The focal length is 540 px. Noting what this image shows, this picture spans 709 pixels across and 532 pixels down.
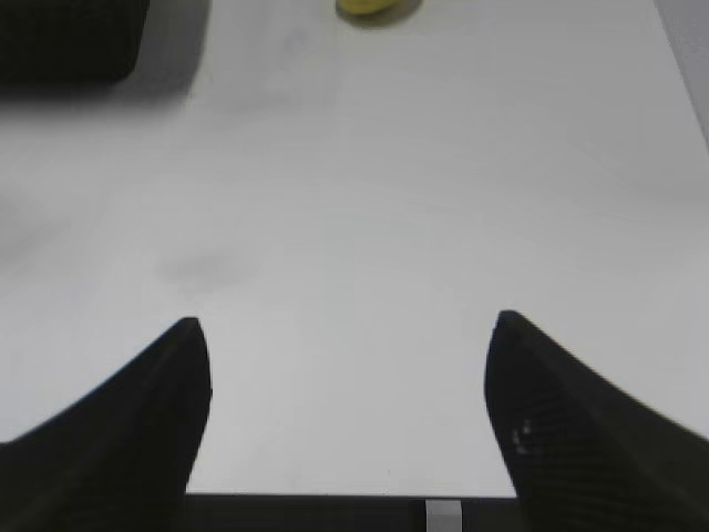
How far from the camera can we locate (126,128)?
42.4 cm

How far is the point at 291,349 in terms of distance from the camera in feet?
1.059

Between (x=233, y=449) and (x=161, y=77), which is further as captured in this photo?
(x=161, y=77)

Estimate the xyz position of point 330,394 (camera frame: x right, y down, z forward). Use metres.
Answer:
(-0.015, 0.084, 0.307)

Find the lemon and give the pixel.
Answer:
(376, 7)

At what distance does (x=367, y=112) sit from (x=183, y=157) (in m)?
0.143

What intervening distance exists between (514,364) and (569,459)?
0.077ft

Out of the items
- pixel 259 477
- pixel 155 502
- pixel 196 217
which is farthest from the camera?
pixel 196 217

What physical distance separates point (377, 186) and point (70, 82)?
264 mm

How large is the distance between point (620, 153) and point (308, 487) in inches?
12.01

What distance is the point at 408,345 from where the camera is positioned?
0.321 metres

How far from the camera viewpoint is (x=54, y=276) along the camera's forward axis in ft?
1.171

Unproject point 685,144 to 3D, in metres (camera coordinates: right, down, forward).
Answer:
(0.235, -0.072, 0.392)

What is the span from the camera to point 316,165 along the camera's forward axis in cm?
39.7

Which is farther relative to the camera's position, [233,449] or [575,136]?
[575,136]

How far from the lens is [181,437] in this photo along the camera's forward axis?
10.2cm

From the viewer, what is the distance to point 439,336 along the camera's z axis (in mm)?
323

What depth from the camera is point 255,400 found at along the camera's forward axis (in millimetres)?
308
